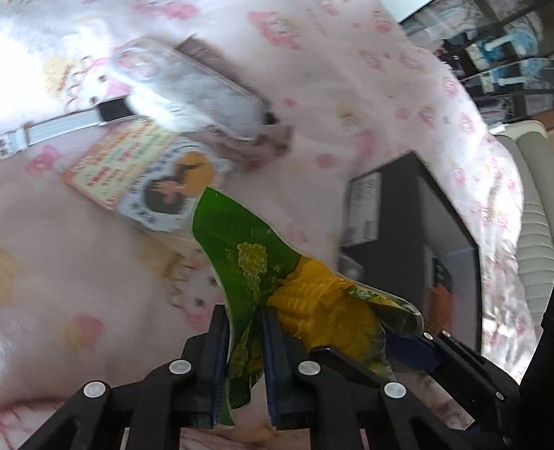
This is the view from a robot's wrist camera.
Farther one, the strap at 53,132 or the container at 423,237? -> The container lies farther out.
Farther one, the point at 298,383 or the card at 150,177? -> The card at 150,177 lies farther out.
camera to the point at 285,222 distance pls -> Looks like 27 centimetres.
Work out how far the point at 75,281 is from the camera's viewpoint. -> Looks like 14 centimetres.
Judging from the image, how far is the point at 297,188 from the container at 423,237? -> 14 centimetres
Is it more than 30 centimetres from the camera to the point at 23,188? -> no
